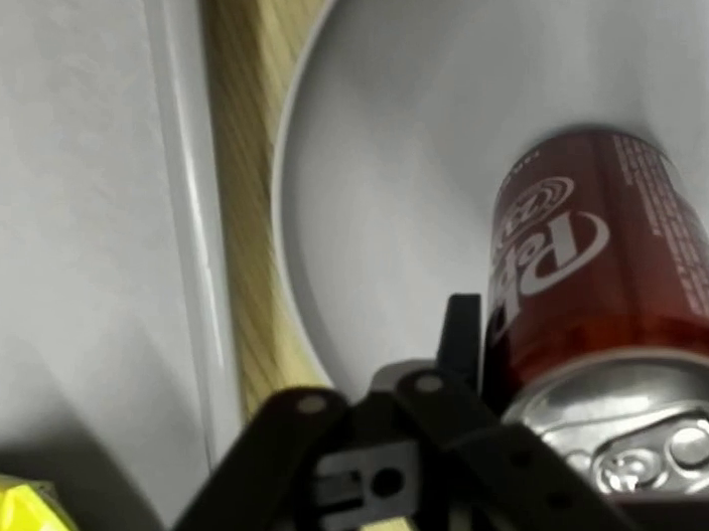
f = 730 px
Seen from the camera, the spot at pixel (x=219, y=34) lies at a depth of 0.211 m.
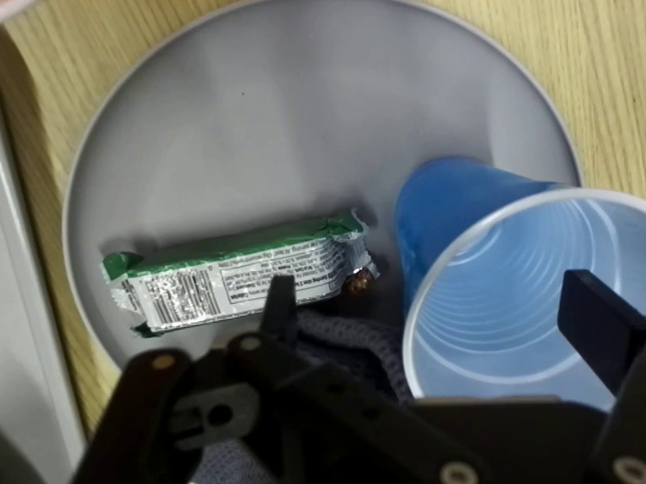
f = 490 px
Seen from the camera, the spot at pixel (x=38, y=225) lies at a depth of 0.259 m.
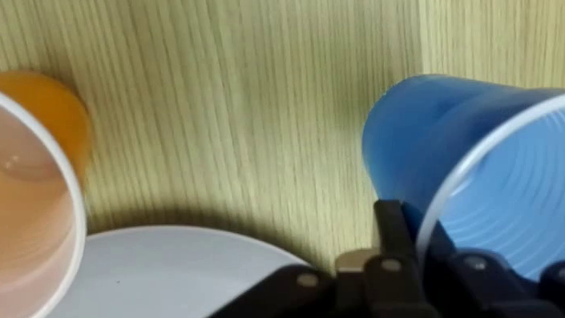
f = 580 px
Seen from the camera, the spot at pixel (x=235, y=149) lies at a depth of 0.305 m.
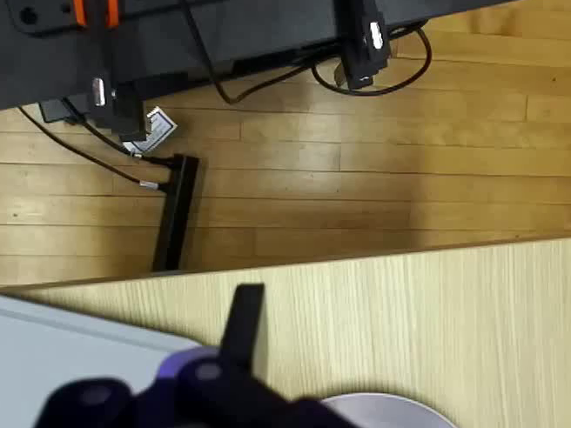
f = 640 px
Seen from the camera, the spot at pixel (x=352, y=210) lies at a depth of 1.320 m.
